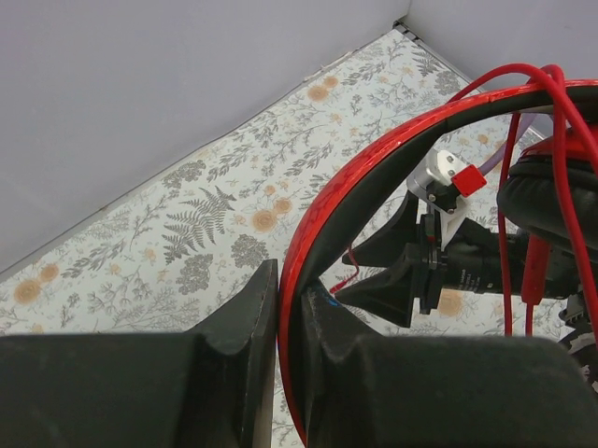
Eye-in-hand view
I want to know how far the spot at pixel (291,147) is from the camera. Roughly 67.2 cm from the viewpoint.
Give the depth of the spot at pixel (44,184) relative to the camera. Around 53.5 cm.
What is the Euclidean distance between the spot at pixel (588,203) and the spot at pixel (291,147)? Looks like 57.9 cm.
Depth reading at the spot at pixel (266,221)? Maybe 61.3 cm.
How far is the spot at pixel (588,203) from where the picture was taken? Maybe 11.9 cm.
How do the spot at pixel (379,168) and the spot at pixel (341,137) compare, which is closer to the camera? The spot at pixel (379,168), it seems.
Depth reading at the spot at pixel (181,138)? 64.5 cm, roughly.
